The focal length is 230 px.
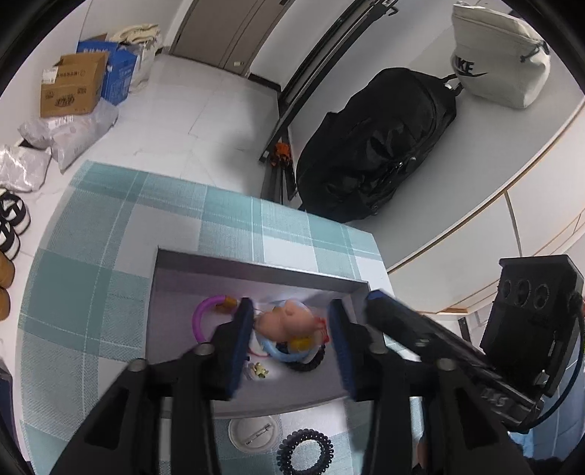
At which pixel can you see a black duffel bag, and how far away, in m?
[372,144], 0.400 m

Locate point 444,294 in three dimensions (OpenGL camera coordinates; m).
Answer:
(0.589, -0.213, -0.729)

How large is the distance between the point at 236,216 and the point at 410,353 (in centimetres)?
29.0

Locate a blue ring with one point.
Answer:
[286,358]

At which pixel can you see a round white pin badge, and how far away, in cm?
(252,430), 12.5 cm

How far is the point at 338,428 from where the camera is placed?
155 mm

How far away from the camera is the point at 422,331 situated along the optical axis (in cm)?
10.2

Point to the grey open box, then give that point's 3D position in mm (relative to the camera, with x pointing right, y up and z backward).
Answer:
(252, 269), at (-26, -21, -150)

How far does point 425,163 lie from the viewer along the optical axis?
433 mm

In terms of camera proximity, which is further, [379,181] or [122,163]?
[122,163]

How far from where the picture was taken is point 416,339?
0.329 ft

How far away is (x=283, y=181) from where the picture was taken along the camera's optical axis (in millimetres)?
1015

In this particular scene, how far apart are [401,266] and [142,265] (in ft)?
1.610

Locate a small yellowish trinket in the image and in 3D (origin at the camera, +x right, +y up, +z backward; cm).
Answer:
[259, 370], at (-2.6, -10.4, -15.7)

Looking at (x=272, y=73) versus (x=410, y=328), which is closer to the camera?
(x=410, y=328)

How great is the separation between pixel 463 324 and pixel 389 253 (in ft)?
4.983

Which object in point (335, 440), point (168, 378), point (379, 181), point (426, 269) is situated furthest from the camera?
point (426, 269)

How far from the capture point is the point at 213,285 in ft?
0.516

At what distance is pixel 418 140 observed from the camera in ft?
1.154

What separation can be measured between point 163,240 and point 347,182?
388mm

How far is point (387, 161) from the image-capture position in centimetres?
40.5

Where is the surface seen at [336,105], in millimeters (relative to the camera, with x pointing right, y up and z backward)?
(193, 576, -869)

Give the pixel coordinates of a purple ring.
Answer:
(199, 314)
